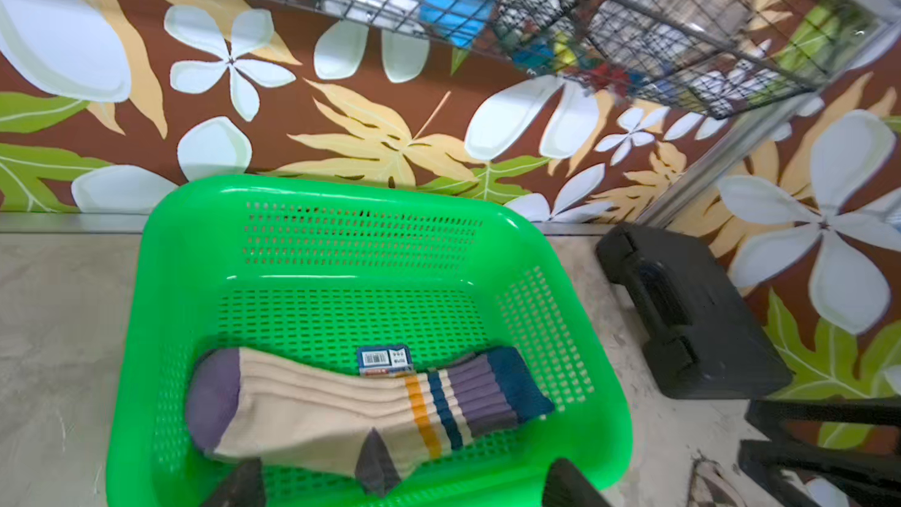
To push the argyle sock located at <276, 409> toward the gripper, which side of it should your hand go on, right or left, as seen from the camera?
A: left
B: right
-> A
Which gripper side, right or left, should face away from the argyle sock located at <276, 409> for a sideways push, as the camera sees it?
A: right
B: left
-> A
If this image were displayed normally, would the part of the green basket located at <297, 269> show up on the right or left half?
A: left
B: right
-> A
